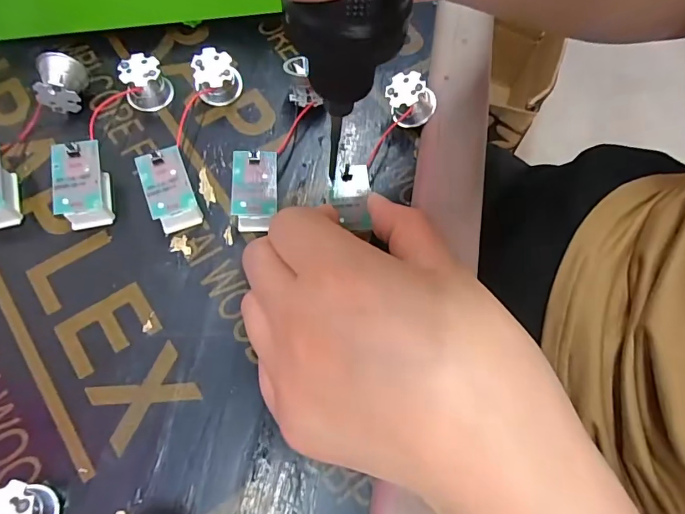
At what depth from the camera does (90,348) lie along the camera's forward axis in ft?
0.593

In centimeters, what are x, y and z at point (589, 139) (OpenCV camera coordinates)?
(31.5, -15.0, 56.7)

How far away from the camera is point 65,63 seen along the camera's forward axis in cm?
20.7

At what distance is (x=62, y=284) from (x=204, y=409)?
0.083 m

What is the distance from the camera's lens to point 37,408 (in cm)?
17.1

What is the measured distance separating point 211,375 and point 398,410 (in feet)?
0.283

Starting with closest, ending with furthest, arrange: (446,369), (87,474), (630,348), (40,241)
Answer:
(446,369)
(87,474)
(40,241)
(630,348)

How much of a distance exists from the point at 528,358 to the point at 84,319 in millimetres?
172

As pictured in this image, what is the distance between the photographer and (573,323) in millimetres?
255

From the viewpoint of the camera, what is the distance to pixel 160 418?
0.173 m

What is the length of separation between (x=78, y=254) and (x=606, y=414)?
0.273m

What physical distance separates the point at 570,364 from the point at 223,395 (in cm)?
18.7

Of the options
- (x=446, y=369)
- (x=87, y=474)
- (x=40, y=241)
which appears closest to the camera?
(x=446, y=369)

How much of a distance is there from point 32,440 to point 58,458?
0.013m

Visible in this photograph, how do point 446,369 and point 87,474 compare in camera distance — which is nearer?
point 446,369

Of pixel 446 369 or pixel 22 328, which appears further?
pixel 22 328

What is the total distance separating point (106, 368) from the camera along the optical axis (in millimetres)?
178

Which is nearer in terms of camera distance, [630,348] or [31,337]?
[31,337]

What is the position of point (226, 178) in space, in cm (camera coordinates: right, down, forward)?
(-5.6, -3.8, 21.5)

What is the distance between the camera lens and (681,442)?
0.651 ft

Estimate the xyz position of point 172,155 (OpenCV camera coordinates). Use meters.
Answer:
(-0.076, -0.045, 0.199)

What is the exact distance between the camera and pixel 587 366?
24.6 cm

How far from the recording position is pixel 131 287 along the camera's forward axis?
0.626 ft
